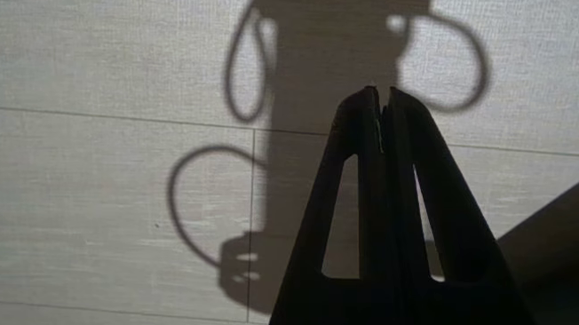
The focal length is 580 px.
From the viewpoint of this photo, the spot at pixel <88, 259> is 53.5 centimeters away.
distance from the spot at pixel <120, 121> to the spot at pixel <90, 268> is roughly 15.1 centimeters
The scene depth at the spot at pixel <120, 121> is 47.3 centimeters.
The camera is separated from the spot at pixel <174, 150> by 48.0 centimeters.
Along the camera's viewing axis, the spot at pixel <90, 268> is 53.9 centimeters out.
